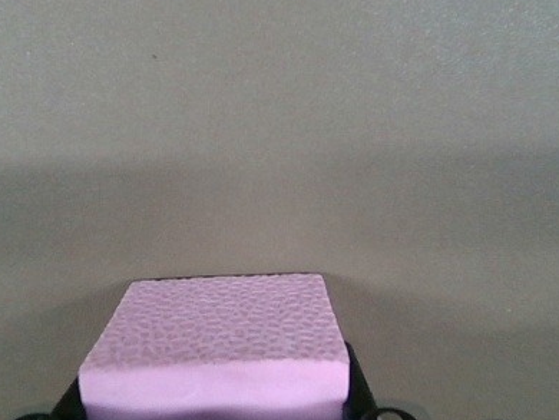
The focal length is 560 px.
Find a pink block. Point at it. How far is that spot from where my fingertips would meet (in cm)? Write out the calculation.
Where the fingertips would meet: pixel (224, 364), depth ≈ 16.4 cm
Pink block: pixel (215, 379), depth ≈ 11.8 cm
Forward = object depth - fingertip depth = 11.8 - 16.4 = -4.6 cm
Right of the fingertips ≈ 0.1 cm
Down from the fingertips ≈ -1.3 cm
Distance = sqrt(forward^2 + right^2 + down^2) = sqrt((-4.6)^2 + 0.1^2 + (-1.3)^2) = 4.8 cm
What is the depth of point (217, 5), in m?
0.171
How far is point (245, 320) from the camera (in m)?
0.143
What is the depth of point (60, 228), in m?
0.180
